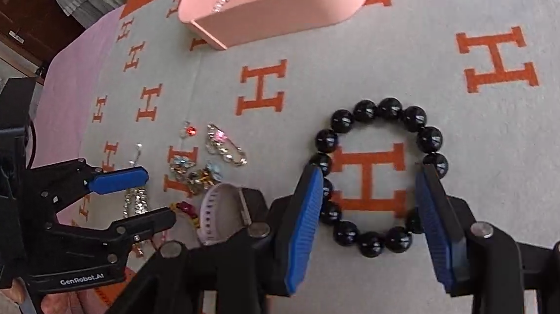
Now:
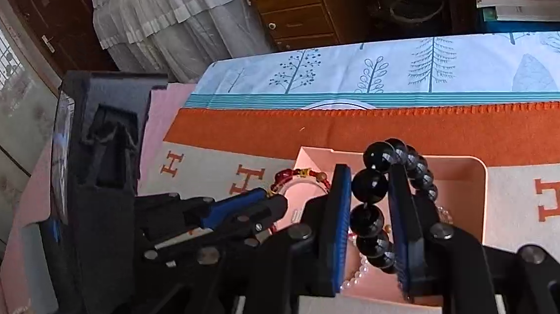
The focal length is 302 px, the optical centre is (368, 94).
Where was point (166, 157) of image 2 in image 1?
[121, 29]
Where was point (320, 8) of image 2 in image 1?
out of view
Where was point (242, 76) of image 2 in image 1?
out of view
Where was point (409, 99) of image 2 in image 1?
out of view
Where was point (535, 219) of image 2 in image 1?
out of view
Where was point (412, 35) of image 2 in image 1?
out of view
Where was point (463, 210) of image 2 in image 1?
out of view
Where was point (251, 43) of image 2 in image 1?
out of view
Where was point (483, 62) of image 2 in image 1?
out of view
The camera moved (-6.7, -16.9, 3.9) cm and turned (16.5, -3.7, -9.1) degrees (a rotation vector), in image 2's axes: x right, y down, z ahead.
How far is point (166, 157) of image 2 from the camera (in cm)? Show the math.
Match in image 1: (121, 29)
Lens distortion: too large to triangulate
Estimated depth: about 41.2 cm
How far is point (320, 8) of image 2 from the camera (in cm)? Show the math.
Match in image 1: out of view, so can't triangulate
Estimated depth: about 119.6 cm
